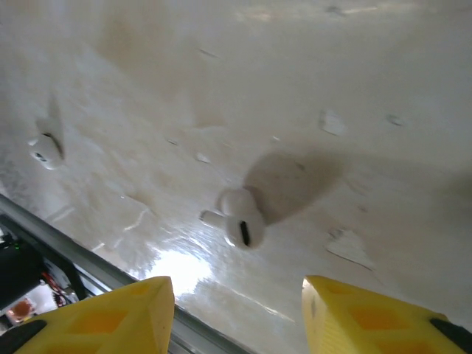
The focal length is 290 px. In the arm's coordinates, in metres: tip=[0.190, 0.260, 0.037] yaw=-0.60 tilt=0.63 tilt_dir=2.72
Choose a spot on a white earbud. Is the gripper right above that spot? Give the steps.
White earbud: at (240, 219)
Spot straight below the gripper: (278, 241)
Error right in the image ~ -0.013 m
Error up in the image ~ 0.010 m
Image right, in the arm's axes = (cos(yaw), sin(yaw)) = (cos(-0.60), sin(-0.60)) = (0.825, -0.565)
Image up, in the arm's axes = (-sin(yaw), cos(yaw)) = (0.565, 0.825)
Move = error right * image right + error up * image up = -0.013 * (0.825, -0.565) + 0.010 * (0.565, 0.825) = (-0.005, 0.016) m
Goal = tip + move = (0.190, 0.260) + (-0.005, 0.016) = (0.185, 0.276) m
Length of the move = sqrt((-0.005)**2 + 0.016**2) = 0.017 m
Lined up (within 0.02 m)? 0.017 < 0.02, so yes
